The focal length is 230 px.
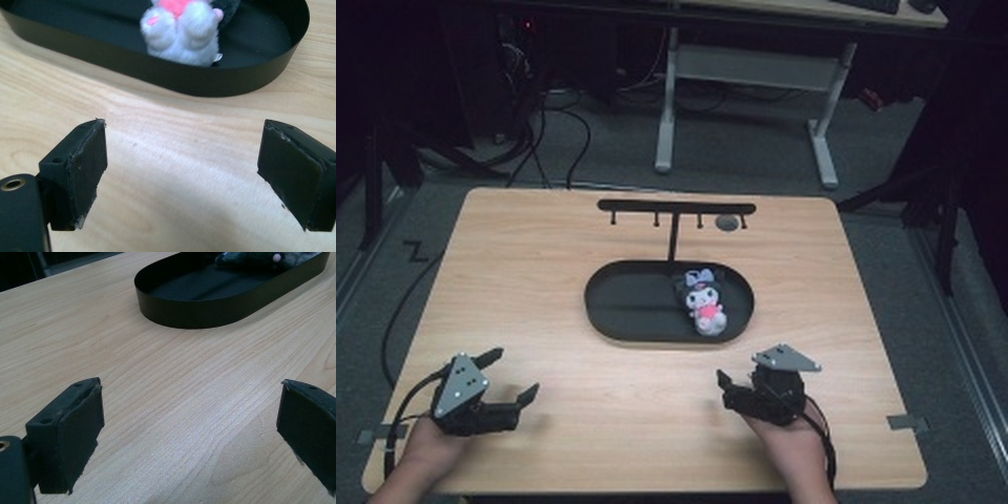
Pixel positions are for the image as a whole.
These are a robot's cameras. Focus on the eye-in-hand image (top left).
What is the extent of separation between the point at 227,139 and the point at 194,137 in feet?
0.071

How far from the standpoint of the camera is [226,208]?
129 mm

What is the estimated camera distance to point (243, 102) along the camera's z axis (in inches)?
6.68

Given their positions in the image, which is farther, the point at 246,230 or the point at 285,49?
the point at 285,49

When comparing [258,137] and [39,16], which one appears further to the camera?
[39,16]

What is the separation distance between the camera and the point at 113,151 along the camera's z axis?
150 mm

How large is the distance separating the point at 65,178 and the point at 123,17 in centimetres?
20.7

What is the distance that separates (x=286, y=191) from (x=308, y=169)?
0.049 feet

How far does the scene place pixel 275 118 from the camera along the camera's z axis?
0.162 metres

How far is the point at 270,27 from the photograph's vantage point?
8.47 inches

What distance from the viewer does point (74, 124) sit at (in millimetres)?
162

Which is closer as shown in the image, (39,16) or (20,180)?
(20,180)

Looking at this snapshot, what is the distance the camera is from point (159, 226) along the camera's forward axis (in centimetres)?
12.4

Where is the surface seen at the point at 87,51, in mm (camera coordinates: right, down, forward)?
(-65, -60, 184)

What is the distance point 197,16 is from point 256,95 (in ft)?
0.245

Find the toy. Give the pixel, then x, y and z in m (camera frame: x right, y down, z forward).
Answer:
[184, 31], at (0.010, -0.060, 0.145)

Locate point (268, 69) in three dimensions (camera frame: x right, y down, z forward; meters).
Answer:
(0.070, -0.039, 0.160)

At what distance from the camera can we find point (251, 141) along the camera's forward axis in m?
0.152
